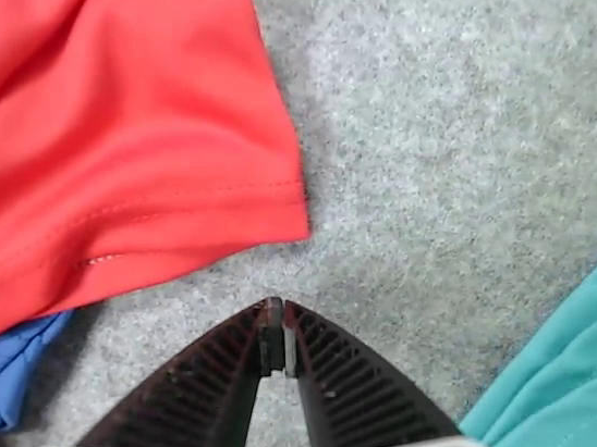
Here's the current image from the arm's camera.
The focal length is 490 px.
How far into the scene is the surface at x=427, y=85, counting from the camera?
~14.6 cm.
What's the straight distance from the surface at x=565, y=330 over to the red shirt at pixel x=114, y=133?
~13.5 cm.
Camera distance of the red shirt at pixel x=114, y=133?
~12.9 cm.
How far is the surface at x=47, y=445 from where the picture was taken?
~15.2 cm.
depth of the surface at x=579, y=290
~14.2 cm.
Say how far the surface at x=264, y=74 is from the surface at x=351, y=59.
~3.3 cm.
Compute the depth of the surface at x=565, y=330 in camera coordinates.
~14.2 cm.
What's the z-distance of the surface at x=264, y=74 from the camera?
~12.9 cm.
